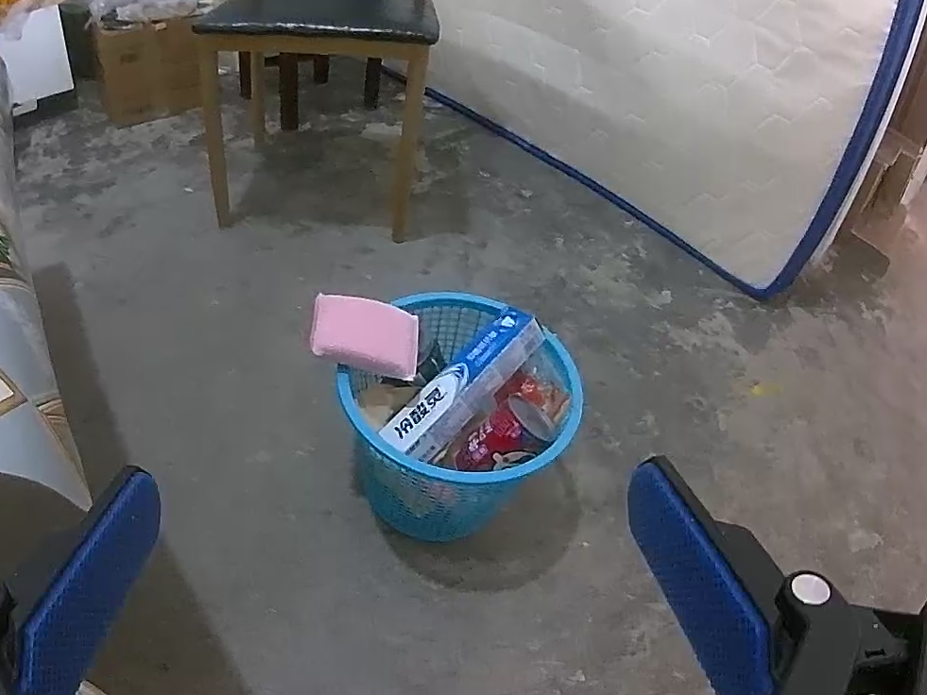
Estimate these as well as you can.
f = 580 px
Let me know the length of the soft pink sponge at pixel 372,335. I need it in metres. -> approximately 0.108 m
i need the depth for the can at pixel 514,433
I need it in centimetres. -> approximately 53.0 cm
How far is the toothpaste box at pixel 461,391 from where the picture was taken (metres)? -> approximately 0.578 m
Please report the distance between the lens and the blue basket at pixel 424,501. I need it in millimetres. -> approximately 567 mm
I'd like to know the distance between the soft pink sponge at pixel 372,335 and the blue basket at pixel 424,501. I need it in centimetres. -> approximately 17.7 cm
